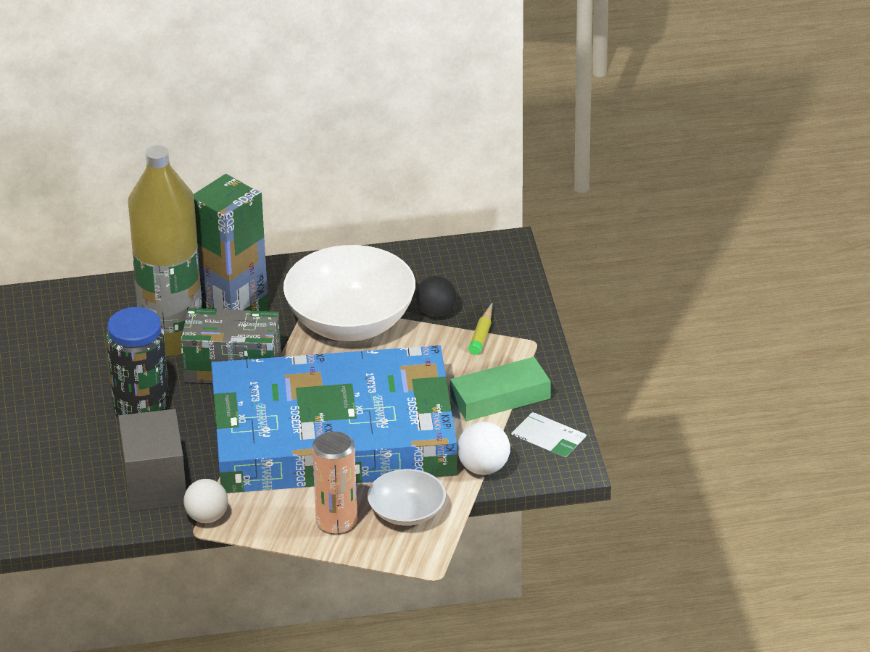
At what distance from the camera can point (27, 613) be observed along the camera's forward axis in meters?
5.275

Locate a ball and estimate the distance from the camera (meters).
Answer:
[436,295], 4.609 meters

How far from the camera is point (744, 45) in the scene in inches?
261.51

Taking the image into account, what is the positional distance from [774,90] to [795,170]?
0.858ft

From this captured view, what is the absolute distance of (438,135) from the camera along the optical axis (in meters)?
4.830

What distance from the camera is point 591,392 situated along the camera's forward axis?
19.100 feet

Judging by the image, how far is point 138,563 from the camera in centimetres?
524.8

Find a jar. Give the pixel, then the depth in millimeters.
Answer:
(137,361), 4410 millimeters

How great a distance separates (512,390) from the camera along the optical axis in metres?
4.474

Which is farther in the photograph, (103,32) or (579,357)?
(579,357)

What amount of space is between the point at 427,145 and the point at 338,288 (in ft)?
0.950

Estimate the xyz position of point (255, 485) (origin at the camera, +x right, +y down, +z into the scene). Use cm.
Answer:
(-23.2, 20.7, 436.5)

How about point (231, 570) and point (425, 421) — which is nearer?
point (425, 421)

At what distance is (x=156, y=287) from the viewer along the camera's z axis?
14.832ft

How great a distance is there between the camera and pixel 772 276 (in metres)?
6.067

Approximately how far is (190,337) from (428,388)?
331 millimetres

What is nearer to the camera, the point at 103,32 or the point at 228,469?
the point at 228,469

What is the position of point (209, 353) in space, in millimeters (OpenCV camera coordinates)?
(-302, 36, 4508)

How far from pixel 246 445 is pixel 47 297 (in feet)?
1.608
